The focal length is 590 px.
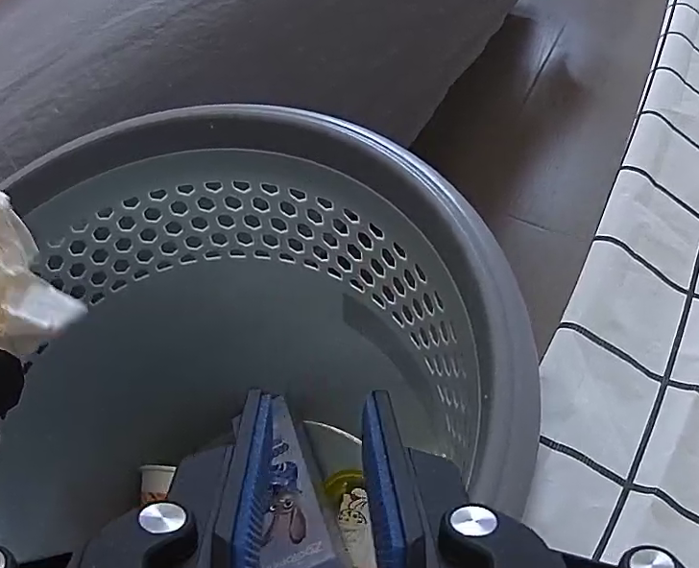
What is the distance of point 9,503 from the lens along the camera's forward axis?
0.251m

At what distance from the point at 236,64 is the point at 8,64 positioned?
14.7cm

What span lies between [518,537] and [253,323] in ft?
0.937

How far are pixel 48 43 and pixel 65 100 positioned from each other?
0.162 feet

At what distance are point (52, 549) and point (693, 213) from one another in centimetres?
36.0

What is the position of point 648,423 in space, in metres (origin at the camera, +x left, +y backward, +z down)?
(-0.096, -0.167, 0.045)

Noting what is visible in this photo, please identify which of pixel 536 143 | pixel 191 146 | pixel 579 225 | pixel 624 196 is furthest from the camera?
pixel 536 143

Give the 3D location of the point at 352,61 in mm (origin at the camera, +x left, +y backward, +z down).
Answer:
(-4, -459, -181)

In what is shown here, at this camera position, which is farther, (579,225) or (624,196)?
(579,225)

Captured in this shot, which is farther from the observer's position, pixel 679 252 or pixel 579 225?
pixel 579 225

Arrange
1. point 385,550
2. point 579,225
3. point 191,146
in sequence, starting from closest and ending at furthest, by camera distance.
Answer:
point 385,550, point 191,146, point 579,225

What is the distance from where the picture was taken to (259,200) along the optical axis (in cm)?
27.8

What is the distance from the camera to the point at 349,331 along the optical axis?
32.4 cm

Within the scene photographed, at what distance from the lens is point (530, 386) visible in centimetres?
15.9

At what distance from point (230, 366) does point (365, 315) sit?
0.405ft

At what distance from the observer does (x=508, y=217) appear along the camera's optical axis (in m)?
0.839

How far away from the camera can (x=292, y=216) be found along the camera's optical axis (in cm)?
27.9

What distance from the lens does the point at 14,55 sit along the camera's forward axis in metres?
0.293

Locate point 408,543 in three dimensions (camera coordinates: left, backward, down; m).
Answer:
(-0.008, -0.075, 0.036)

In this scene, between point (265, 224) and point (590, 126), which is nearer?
point (265, 224)

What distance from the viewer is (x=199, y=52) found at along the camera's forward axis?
338 mm

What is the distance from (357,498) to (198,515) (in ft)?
0.998

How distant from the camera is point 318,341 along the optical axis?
0.346m
